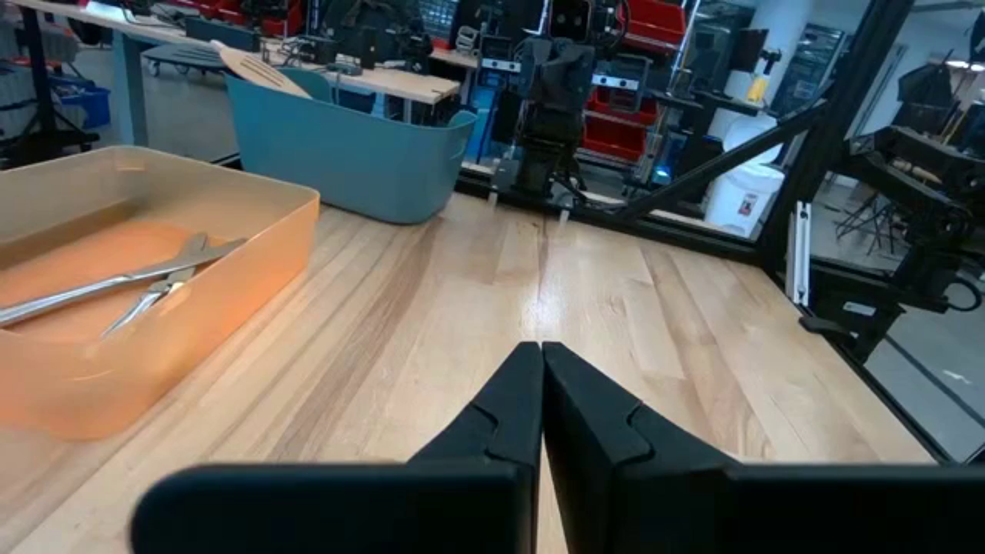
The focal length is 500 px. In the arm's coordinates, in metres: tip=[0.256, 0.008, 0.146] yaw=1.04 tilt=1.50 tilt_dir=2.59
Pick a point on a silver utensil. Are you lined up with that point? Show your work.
Silver utensil: at (19, 313)
Going straight down, the gripper lands: below the image
Offset right in the image ≈ -0.281 m
Offset up in the image ≈ 0.181 m
Image right, in the arm's axes = (cos(yaw), sin(yaw)) = (cos(1.04), sin(1.04)) = (0.506, 0.862)
Image up, in the arm's axes = (-sin(yaw), cos(yaw)) = (-0.862, 0.506)
Move = offset right × image right + offset up × image up = -0.281 × (0.506, 0.862) + 0.181 × (-0.862, 0.506) = (-0.298, -0.151) m
Goal = tip + move = (0.256, 0.008) + (-0.298, -0.151) = (-0.042, -0.143) m
Length of the move = √((-0.298)² + (-0.151)²) = 0.334 m
Lined up (within 0.02 m)? 0.334 ≥ 0.02, so no
